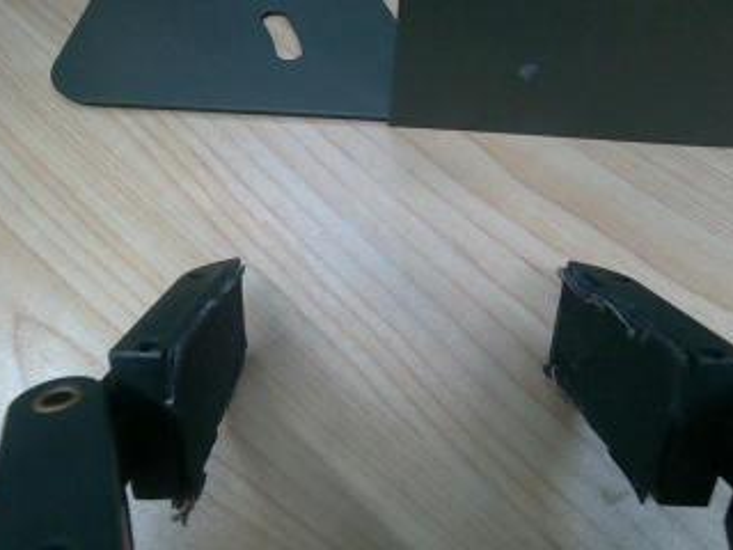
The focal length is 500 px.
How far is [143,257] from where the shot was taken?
0.117 metres

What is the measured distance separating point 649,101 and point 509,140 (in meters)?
0.036

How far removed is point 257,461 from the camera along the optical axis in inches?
3.76

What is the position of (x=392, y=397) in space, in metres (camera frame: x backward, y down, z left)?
(-0.103, 0.025, -0.005)

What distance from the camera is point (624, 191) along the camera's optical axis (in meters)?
0.131

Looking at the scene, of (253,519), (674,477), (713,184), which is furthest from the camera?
(713,184)

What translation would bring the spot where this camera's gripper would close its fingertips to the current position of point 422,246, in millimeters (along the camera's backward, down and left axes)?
(-8, -13, -8)

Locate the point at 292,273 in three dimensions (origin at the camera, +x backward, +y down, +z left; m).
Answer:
(-0.116, 0.000, 0.018)

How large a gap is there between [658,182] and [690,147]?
0.058 ft

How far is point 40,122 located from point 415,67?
107 mm

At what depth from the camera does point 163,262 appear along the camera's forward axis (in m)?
0.117

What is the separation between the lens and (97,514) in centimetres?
4.5

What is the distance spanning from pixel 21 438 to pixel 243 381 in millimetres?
51

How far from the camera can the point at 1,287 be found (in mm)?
112

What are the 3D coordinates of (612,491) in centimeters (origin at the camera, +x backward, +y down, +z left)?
(-9.5, 4.1, -4.6)

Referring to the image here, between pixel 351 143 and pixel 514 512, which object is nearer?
pixel 514 512

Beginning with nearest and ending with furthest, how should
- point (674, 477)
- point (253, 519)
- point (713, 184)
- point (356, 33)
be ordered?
point (674, 477)
point (253, 519)
point (713, 184)
point (356, 33)

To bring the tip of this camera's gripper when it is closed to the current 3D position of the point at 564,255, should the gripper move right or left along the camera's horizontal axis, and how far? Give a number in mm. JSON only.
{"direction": "right", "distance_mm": 42}

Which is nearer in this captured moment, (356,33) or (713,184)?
(713,184)

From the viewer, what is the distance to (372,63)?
0.150 meters

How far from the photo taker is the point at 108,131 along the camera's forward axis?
0.449 feet

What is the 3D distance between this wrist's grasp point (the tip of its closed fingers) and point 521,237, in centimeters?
3.8

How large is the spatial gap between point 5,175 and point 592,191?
0.507 feet

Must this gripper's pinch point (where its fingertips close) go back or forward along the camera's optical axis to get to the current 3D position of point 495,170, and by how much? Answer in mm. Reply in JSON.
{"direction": "forward", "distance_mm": 20}

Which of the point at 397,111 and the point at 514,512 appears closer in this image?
the point at 514,512

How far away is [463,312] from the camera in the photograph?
11.2 centimetres

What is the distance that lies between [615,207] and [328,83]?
8.5 cm
